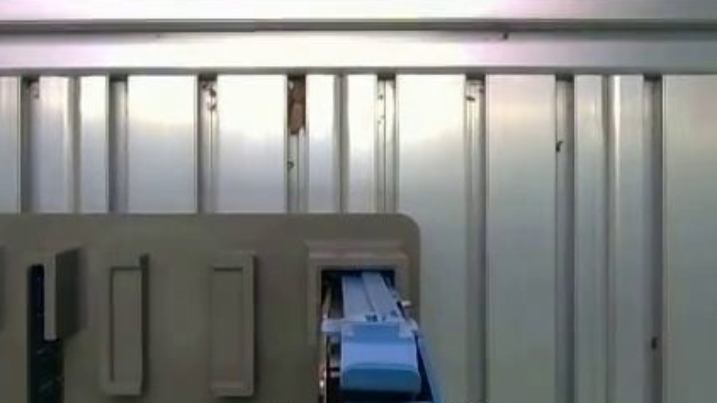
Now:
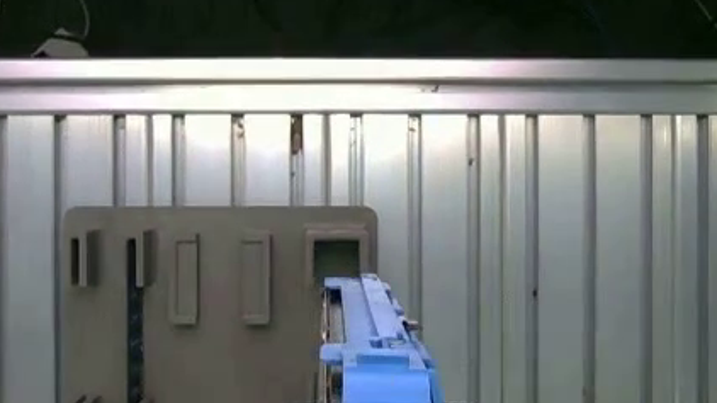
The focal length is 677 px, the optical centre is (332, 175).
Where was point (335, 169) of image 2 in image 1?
[355, 158]
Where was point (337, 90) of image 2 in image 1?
[357, 39]
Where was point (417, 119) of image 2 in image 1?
[478, 83]
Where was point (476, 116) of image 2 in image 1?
[568, 77]
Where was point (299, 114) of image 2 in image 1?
[301, 75]
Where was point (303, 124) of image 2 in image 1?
[306, 90]
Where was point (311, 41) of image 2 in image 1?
hidden
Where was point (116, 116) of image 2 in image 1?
[26, 78]
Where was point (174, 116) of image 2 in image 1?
[112, 78]
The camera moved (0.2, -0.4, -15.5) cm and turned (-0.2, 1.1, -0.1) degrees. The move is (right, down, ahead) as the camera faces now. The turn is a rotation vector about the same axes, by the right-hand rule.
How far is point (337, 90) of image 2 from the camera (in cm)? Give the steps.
Same point in image 1: (357, 39)
Lens distortion: small
Without the rotation = (357, 39) rotated by (0.2, -1.1, 0.1) degrees = (344, 37)
Parallax in y = 37 − 90 = -53 px
Pixels from centre = 37 − 175 = -138 px
Depth = (focal length × move down − pixels from centre × move ahead) / parallax = (677 × (-0.4) − (-138) × (-15.5)) / (-53) = (-270.8 − 2139) / (-53) = -2409.8 / (-53) = 45.5 cm
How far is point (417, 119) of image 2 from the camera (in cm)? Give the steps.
Same point in image 1: (478, 83)
Lens distortion: small
Without the rotation = (478, 83) rotated by (0.2, -1.1, 0.1) degrees = (465, 81)
Parallax in x = 465 − 417 = 48 px
Pixels from centre = 465 − 332 = 133 px
Depth = (focal length × move right − pixels from centre × move ahead) / parallax = (677 × 0.2 − 133 × (-15.5)) / 48 = (135.4 − (-2061.5)) / 48 = 2196.9 / 48 = 45.8 cm
